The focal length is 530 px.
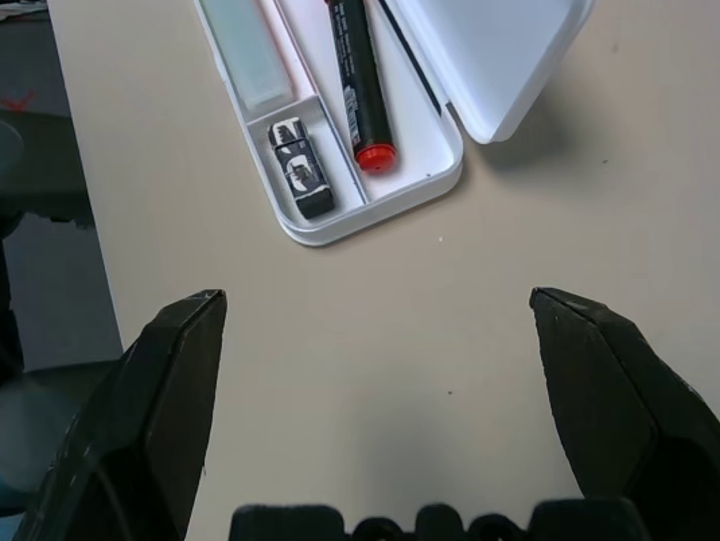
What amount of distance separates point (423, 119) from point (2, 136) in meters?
0.37

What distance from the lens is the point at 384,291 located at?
22.6 cm

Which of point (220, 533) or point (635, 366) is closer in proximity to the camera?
point (635, 366)

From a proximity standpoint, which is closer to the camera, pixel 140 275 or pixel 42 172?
pixel 140 275

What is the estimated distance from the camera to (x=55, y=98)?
123.0 centimetres

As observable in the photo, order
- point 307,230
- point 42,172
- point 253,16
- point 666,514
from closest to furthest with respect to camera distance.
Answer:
1. point 666,514
2. point 307,230
3. point 253,16
4. point 42,172

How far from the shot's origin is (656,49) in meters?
0.24

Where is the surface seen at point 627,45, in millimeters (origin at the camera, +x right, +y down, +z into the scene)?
(123, -104, 248)

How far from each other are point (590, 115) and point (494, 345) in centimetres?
11.4

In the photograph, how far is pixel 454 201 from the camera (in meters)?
0.23

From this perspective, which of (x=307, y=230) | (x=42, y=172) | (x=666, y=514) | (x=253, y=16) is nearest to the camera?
(x=666, y=514)

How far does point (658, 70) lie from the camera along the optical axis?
0.794ft

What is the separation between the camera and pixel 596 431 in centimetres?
9.4

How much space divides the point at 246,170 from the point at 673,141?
0.620ft

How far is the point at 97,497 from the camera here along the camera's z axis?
6.9 cm

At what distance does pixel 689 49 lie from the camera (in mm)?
242

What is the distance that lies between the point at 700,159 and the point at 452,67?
0.11 metres

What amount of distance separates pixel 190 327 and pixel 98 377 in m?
0.35

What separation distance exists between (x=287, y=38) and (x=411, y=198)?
109 mm

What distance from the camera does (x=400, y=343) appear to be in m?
0.22

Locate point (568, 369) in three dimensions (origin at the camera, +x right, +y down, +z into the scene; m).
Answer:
(0.041, 0.019, 0.105)

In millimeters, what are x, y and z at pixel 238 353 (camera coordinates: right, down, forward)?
(-52, 35, 224)
